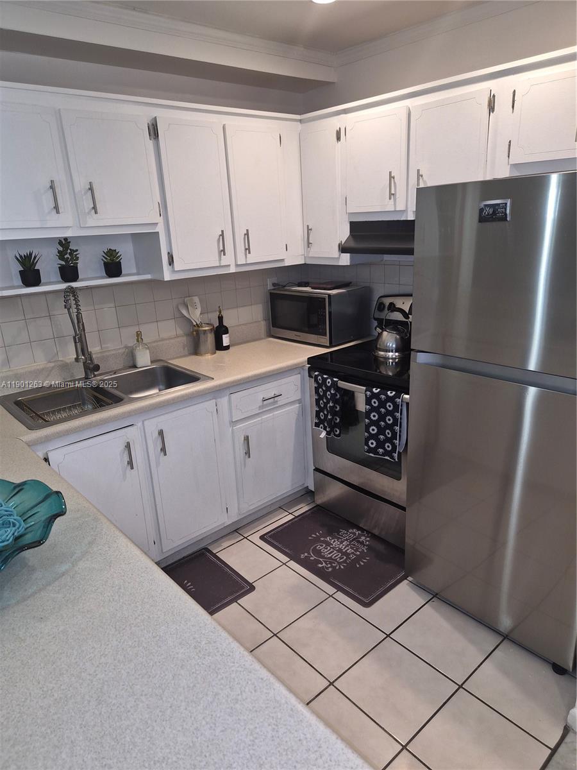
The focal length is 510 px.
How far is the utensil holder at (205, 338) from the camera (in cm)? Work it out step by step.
Edge pixels: (203, 323), (203, 356)
Real size ≈ 19.8 cm
Size in the image = 356 - 323 = 33 px
Distance = focal length × real size / size in the image = 510 × 19.8 / 33 = 306.0 cm
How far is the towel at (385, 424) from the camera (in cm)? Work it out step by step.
Edge pixels: (386, 390), (385, 460)
Real size ≈ 33.4 cm
Size in the image = √((386 - 385)² + (460 - 390)²) = 70 px
Distance = focal length × real size / size in the image = 510 × 33.4 / 70 = 243.3 cm
